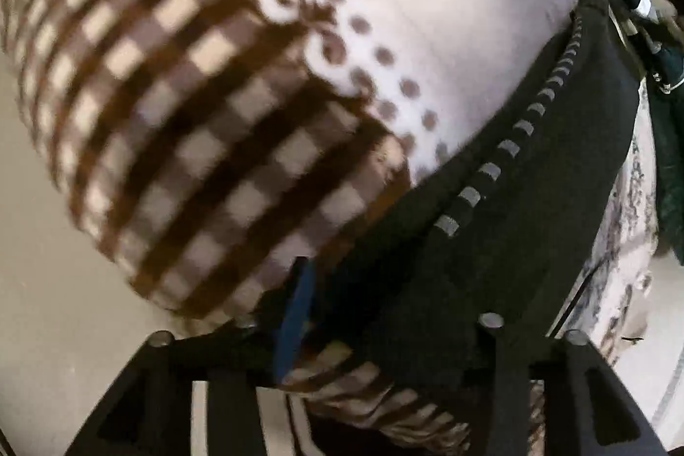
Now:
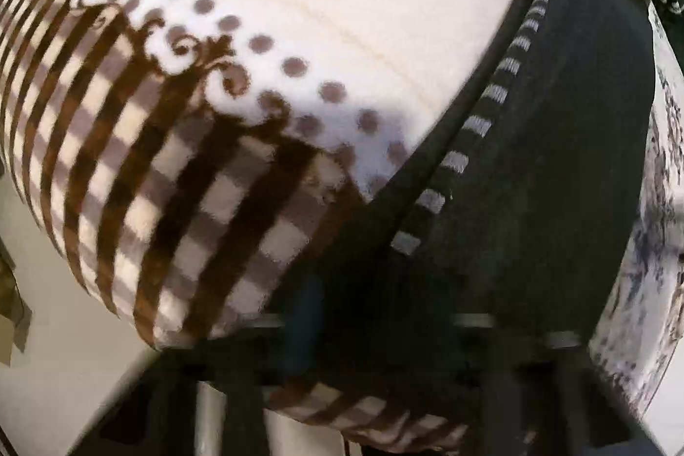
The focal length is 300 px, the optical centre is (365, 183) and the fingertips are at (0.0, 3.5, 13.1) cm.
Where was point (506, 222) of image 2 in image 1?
[509, 236]
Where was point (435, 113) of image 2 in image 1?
[472, 130]
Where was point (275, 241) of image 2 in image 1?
[336, 204]
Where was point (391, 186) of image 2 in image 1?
[435, 178]
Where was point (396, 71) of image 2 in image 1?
[454, 86]
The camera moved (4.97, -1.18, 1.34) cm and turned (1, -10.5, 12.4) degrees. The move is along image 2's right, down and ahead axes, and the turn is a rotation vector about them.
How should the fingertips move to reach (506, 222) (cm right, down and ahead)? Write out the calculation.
Same point in image 1: (509, 236)
Lens distortion: too large to triangulate
Depth ≈ 12.9 cm
Right of the camera ≈ 6.7 cm
Down from the camera ≈ 1.8 cm
From the fingertips = (right, down, depth) - fingertips = (6.7, 1.8, 12.9) - (0.0, 3.5, 13.1) = (6.7, -1.7, -0.2) cm
Would closing now pinch that exact spot? no
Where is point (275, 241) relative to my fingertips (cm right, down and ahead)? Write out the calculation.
Same point in image 1: (336, 204)
Lens distortion: small
With the camera's turn undone = (336, 204) rotated by (-1, 10.5, -12.4) degrees = (396, 209)
Shift in x = 396 - 275 = 121 px
Pixels from centre = 396 - 365 = 31 px
Depth = (focal length · move right - pixels from centre · move ahead) / shift = (300 · 4.97 - 31 · 1.34) / 121 = (1491 - 41.54) / 121 = 1449.46 / 121 = 12.0 cm
Right of the camera ≈ -3.8 cm
Down from the camera ≈ 2.4 cm
From the fingertips = (right, down, depth) - fingertips = (-3.8, 2.4, 12.0) - (0.0, 3.5, 13.1) = (-3.8, -1.1, -1.1) cm
Would closing now pinch that exact spot? maybe
